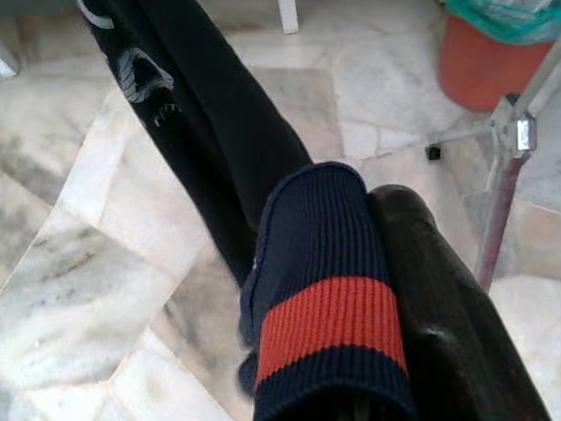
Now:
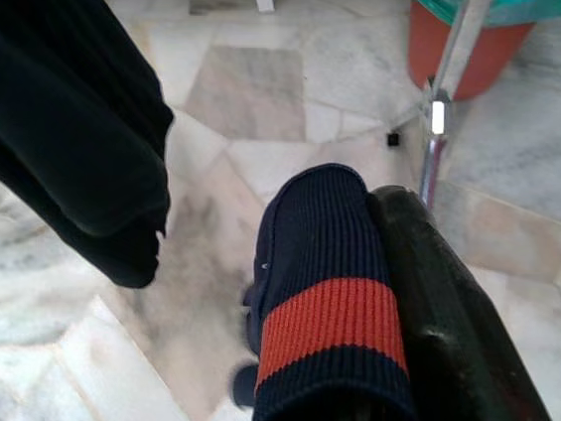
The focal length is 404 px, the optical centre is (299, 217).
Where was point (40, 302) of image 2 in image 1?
[87, 337]
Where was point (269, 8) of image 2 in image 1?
[294, 27]
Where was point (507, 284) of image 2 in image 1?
out of view
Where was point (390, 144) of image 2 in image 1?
[431, 158]
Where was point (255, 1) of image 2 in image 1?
[280, 20]
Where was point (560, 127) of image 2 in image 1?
out of view
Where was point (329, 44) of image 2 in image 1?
[358, 61]
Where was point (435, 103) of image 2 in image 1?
[519, 121]
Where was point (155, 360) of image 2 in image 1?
[215, 392]
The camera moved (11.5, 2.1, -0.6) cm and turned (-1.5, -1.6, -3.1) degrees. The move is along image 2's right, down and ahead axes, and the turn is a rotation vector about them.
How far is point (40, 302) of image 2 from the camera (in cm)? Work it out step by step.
In image 1: (87, 337)
Lens distortion: small
With the camera's turn undone = (87, 337) rotated by (1.5, 1.6, 3.1) degrees = (97, 313)
Parallax in x = 97 - 40 = 57 px
Pixels from centre = 97 - 299 = -202 px
Depth = (focal length × move right - pixels from centre × move ahead) / parallax = (404 × 11.5 - (-202) × (-0.6)) / 57 = (4646 - 121.2) / 57 = 4524.8 / 57 = 79.4 cm
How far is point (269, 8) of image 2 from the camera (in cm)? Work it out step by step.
In image 1: (294, 27)
Lens distortion: small
With the camera's turn undone = (294, 27) rotated by (1.5, 1.6, 3.1) degrees = (316, 14)
Parallax in x = 316 - 269 = 47 px
Pixels from centre = 316 - 299 = 17 px
Depth = (focal length × move right - pixels from centre × move ahead) / parallax = (404 × 11.5 - 17 × (-0.6)) / 47 = (4646 - (-10.2)) / 47 = 4656.2 / 47 = 99.1 cm
